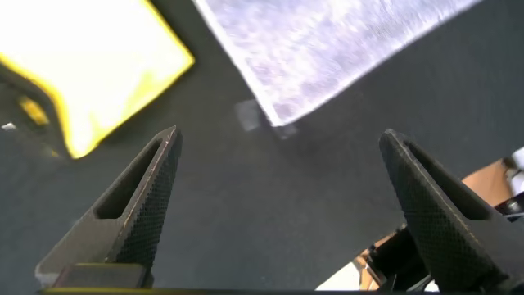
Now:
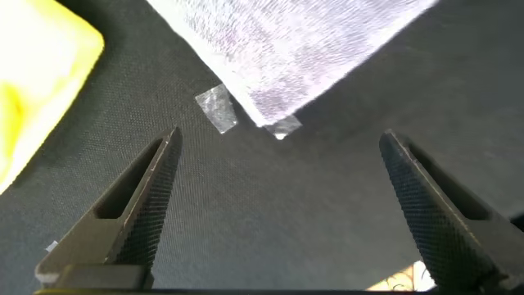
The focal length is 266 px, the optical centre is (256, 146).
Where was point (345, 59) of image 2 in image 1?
[326, 92]
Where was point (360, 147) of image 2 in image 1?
[332, 149]
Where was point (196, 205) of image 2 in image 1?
[217, 186]
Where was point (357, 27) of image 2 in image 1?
[332, 76]
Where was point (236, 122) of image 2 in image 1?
[258, 124]
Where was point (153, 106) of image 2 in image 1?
[206, 107]
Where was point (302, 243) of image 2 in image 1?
[289, 224]
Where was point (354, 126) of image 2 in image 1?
[328, 135]
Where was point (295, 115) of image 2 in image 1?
[294, 124]
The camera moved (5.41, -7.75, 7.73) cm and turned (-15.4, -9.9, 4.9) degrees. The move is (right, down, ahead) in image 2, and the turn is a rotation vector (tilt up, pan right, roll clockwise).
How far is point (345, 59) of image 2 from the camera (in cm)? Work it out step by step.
In image 1: (326, 92)
Lens distortion: small
Without the rotation = (326, 92) rotated by (15.4, 9.9, -4.9) degrees = (380, -5)
Disparity in y = -5 − 59 = -64 px
Pixels from centre = -5 − 146 = -151 px
Depth = (focal length × move down − pixels from centre × move ahead) ÷ disparity = (266 × (-7.75) − (-151) × 7.73) ÷ (-64) = (-2061.5 − (-1167.23)) ÷ (-64) = -894.27 ÷ (-64) = 14.0 cm
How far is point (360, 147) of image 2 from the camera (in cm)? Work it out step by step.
In image 1: (332, 149)
Lens distortion: small
Without the rotation = (332, 149) rotated by (15.4, 9.9, -4.9) degrees = (386, 64)
Disparity in y = 64 − 147 = -83 px
Pixels from centre = 64 − 146 = -82 px
Depth = (focal length × move down − pixels from centre × move ahead) ÷ disparity = (266 × (-7.75) − (-82) × 7.73) ÷ (-83) = (-2061.5 − (-633.86)) ÷ (-83) = -1427.64 ÷ (-83) = 17.2 cm
